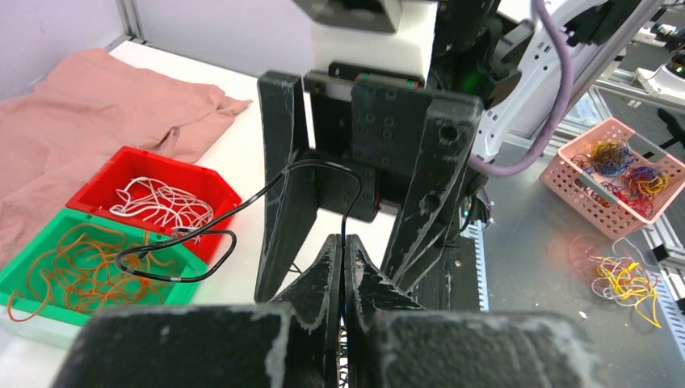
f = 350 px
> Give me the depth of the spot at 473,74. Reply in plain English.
From where the picture was taken, the spot at 473,74 is about 9.8 in away.
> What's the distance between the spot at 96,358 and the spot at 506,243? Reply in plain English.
Taking depth into account, the spot at 96,358 and the spot at 506,243 are 27.2 in apart.
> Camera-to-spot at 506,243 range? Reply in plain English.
The estimated depth of the spot at 506,243 from the camera is 25.3 in.
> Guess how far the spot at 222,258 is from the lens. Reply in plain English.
The distance from the camera to the spot at 222,258 is 19.7 in.
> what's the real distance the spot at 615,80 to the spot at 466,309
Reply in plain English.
The Euclidean distance from the spot at 615,80 to the spot at 466,309 measures 44.5 in.
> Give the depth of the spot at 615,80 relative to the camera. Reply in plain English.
The camera sees the spot at 615,80 at a depth of 46.7 in.
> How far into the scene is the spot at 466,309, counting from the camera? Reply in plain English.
The distance from the camera to the spot at 466,309 is 21.3 in.
